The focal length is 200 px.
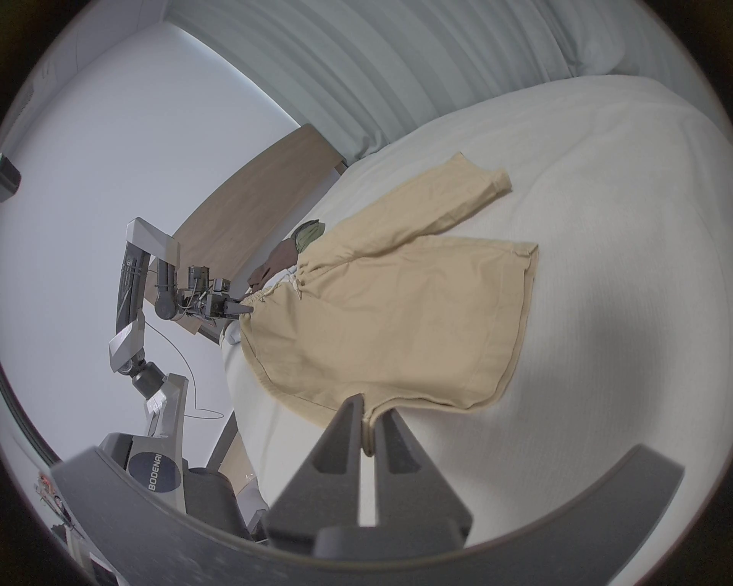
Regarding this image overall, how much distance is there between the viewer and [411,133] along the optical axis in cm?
91.7

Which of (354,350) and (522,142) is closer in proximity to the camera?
(354,350)

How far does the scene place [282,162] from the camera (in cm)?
105.8

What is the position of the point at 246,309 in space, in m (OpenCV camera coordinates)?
(-0.251, 0.032, 0.382)

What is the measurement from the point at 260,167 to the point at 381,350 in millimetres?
1314

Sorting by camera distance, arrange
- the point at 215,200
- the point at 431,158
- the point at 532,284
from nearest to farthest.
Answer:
the point at 532,284, the point at 431,158, the point at 215,200

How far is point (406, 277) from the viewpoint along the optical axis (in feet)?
0.707

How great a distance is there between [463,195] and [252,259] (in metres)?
1.077

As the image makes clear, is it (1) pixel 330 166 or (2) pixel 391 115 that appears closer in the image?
(2) pixel 391 115

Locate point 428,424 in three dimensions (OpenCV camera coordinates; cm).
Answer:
(4.7, 9.6, 12.6)

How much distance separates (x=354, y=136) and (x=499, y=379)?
4.975 ft

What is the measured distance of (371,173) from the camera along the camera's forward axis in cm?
73.7

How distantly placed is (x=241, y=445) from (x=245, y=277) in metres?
1.013

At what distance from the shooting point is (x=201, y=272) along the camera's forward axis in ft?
1.302

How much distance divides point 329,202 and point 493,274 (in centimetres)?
89.4

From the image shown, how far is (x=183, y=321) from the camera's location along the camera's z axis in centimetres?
75.7

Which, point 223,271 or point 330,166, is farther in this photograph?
point 330,166

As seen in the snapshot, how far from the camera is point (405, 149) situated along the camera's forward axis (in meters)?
0.707

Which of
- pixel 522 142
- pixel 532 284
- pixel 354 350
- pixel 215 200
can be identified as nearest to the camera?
pixel 532 284

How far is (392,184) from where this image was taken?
0.493m

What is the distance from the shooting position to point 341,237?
0.387 metres

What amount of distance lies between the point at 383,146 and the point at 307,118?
0.579m

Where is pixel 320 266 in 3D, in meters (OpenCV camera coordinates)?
(-0.086, -0.055, 0.376)
